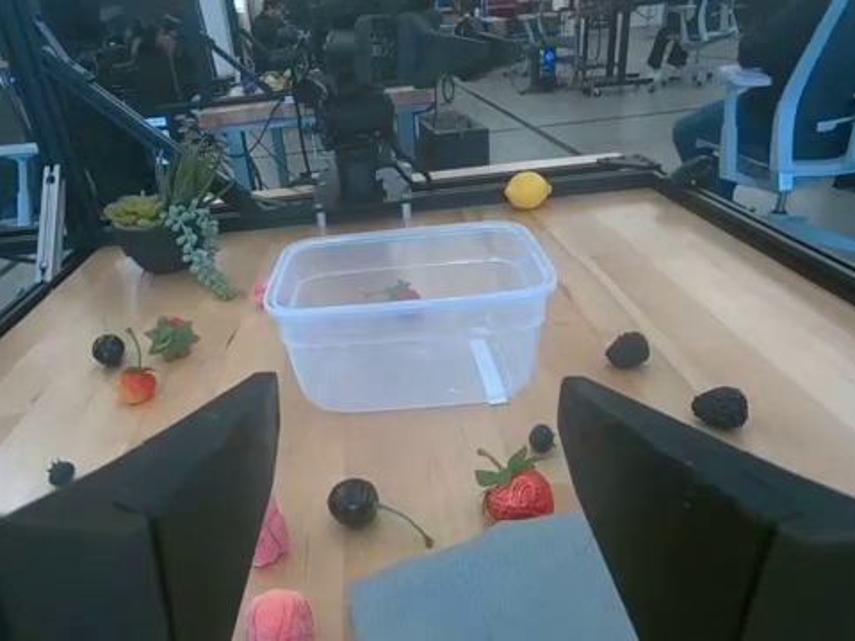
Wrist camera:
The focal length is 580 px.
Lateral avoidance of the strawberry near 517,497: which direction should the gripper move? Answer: left
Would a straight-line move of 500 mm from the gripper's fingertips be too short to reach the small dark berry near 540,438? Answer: no
